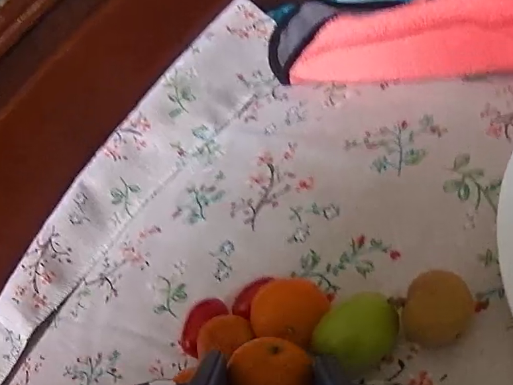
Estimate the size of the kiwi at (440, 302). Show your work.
Physical size ≈ 2.8 cm
Edges: (428, 346), (449, 271)
Size in pixels = √((449 - 428)² + (346 - 271)²) = 78 px
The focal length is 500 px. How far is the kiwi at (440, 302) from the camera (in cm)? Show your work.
Distance = focal length · physical size / size in pixels = 500 · 2.8 / 78 = 17.9 cm
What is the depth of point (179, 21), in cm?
37.7
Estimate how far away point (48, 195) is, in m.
0.356
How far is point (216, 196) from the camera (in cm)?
30.8
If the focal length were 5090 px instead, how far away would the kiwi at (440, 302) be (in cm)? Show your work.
Distance = focal length · physical size / size in pixels = 5090 · 2.8 / 78 = 182.7 cm
